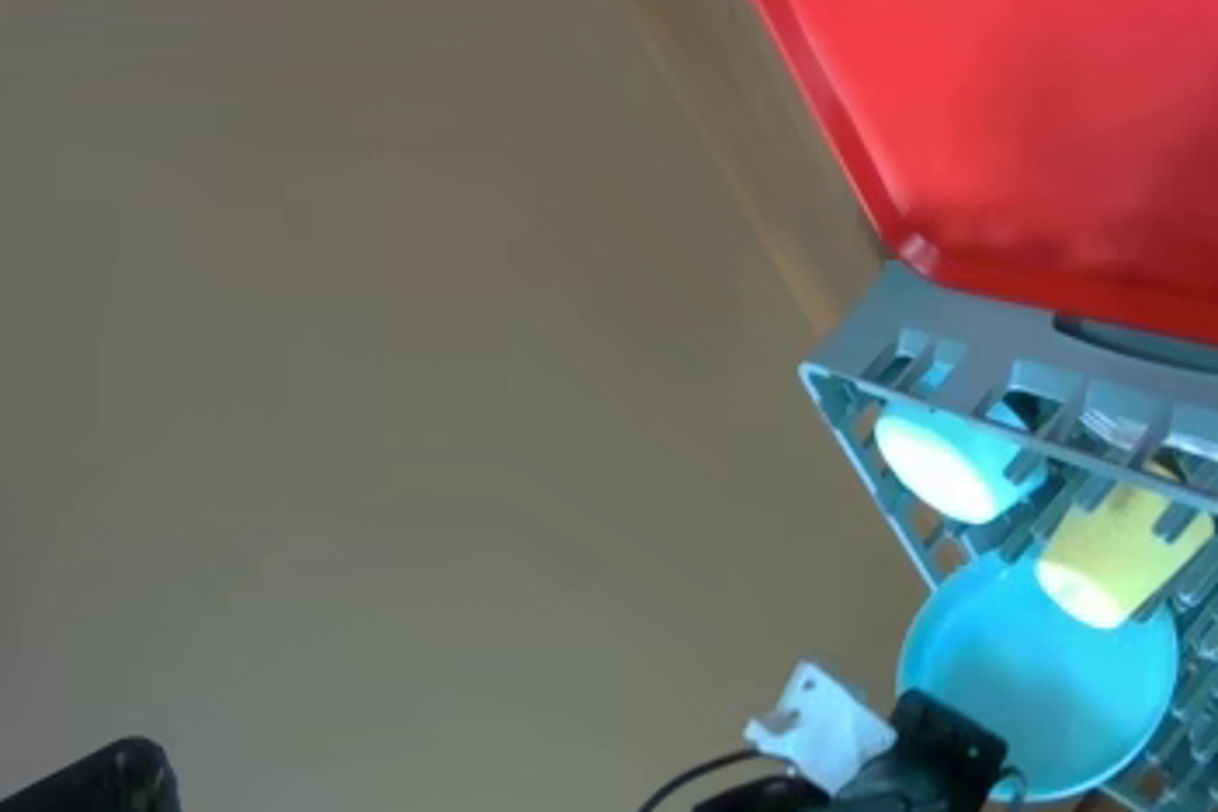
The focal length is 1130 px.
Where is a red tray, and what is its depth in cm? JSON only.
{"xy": [1188, 22], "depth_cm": 45.3}
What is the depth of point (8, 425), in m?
0.64
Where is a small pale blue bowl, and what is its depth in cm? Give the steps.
Position in the image: (1056, 681)
Endpoints: (950, 579), (1144, 747)
Size in the image = √((1144 − 950)² + (747 − 579)²) = 257 px
Physical size ≈ 16.3 cm
Depth = focal length × physical size ÷ size in the image = 1130 × 16.3 ÷ 257 = 71.7 cm
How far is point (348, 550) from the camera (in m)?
0.77
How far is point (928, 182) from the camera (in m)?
0.67
